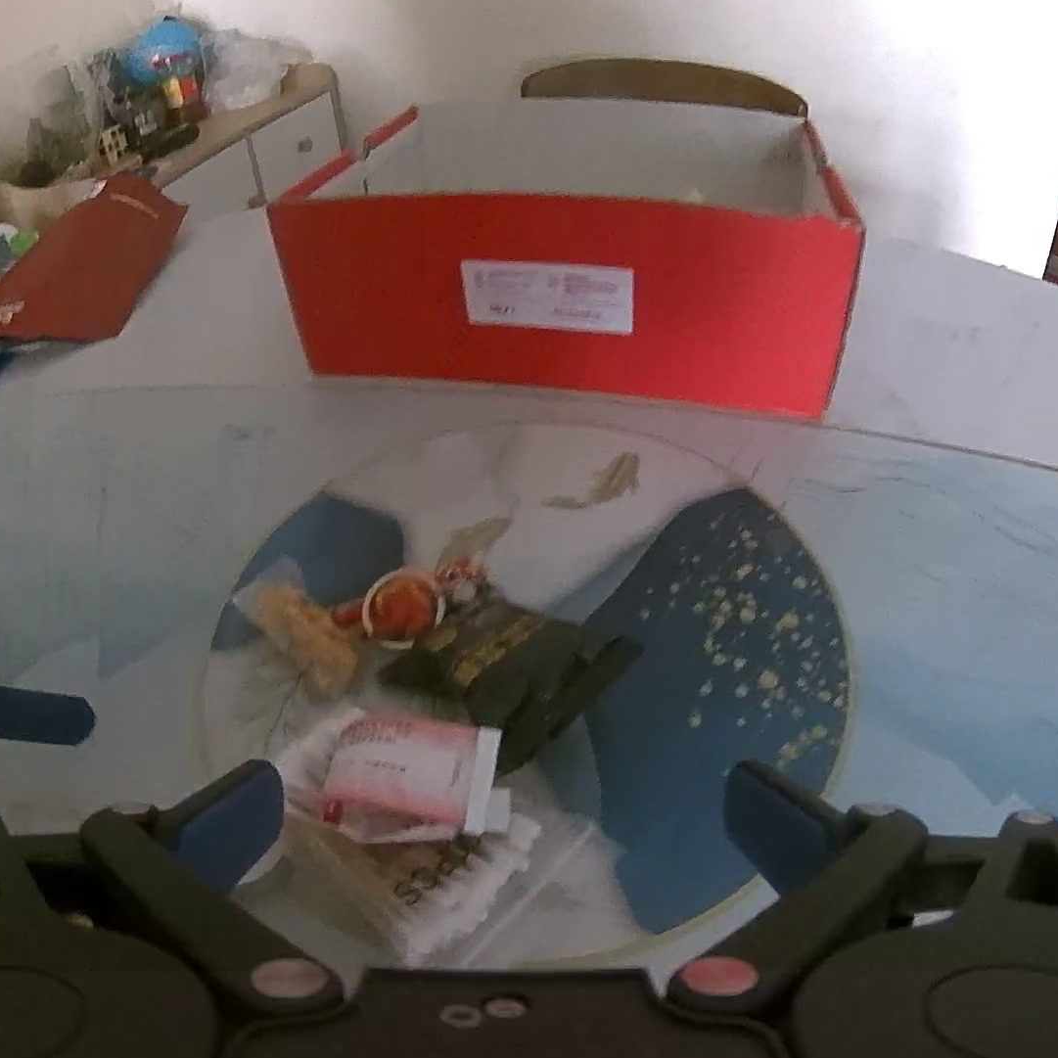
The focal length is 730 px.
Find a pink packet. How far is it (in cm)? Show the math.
Location: (405, 779)
Edges: (414, 717), (414, 841)
Apparent span = 841 - 717 = 124 px
Real span: about 3.3 cm
Distance from the camera = focal length * real span / apparent span = 730 * 3.3 / 124 = 19.4 cm
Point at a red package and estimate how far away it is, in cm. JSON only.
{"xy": [79, 280], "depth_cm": 48.4}
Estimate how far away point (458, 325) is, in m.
0.341
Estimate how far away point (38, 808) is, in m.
0.229
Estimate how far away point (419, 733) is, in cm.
18.8
